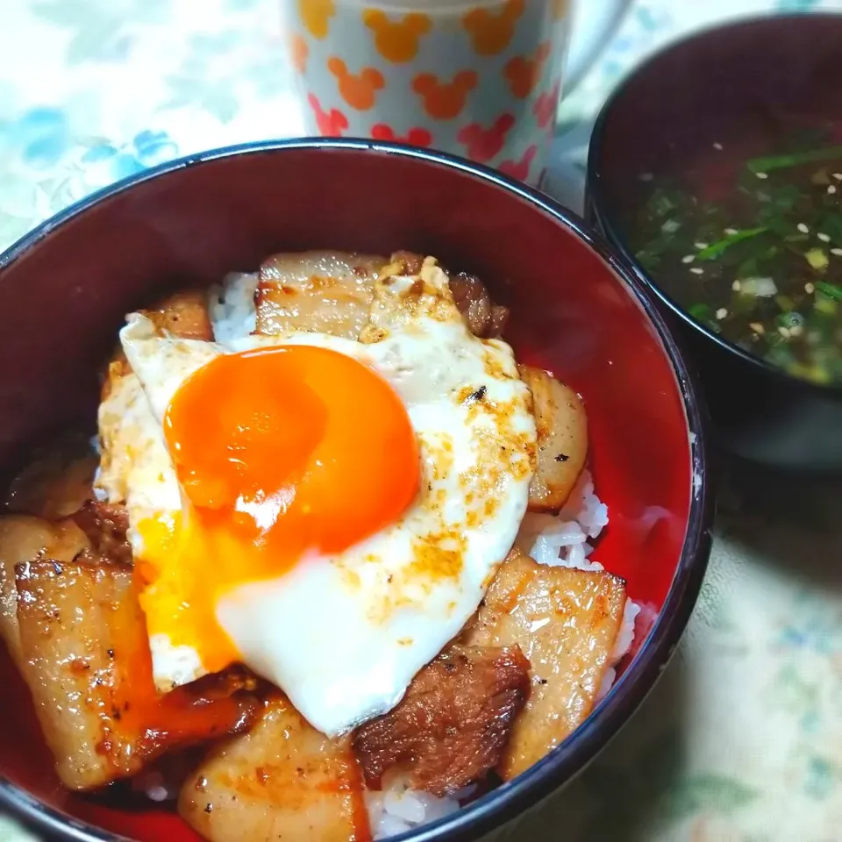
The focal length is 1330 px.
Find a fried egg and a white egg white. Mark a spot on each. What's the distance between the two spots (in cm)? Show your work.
Fried egg: at (321, 495), depth ~ 25.6 cm
White egg white: at (410, 559), depth ~ 26.0 cm
Gap in the image plane ~ 2.1 cm
Depth gap = 26.0 - 25.6 = 0.4 cm
Total distance = sqrt(gap in the image plane**2 + depth gap**2) = sqrt(2.1**2 + 0.4**2) = 2.1 cm
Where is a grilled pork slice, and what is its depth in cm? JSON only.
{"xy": [104, 676], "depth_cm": 25.3}
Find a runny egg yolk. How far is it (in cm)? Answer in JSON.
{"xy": [270, 480], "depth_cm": 25.7}
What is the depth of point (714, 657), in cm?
28.1
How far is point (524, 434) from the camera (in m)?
0.277
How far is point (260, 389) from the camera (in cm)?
26.4
